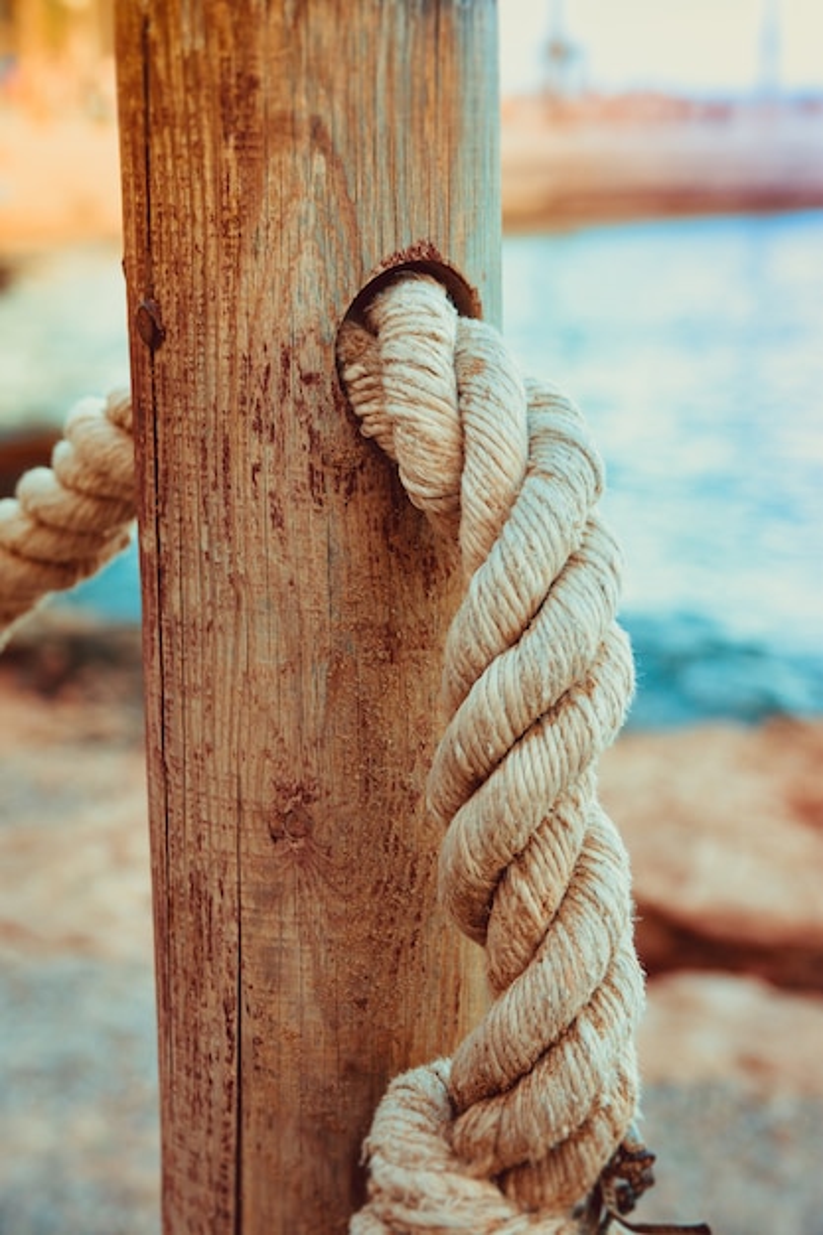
**Question:** Determine whether the thick twisted rope at x=512, y=784 is narrower than 0.09 meters.
**Answer:** Yes

**Question:** camera to the hole in wooden post distance pls
Tell me briefly.
**Answer:** The camera is 0.557 meters from the hole in wooden post.

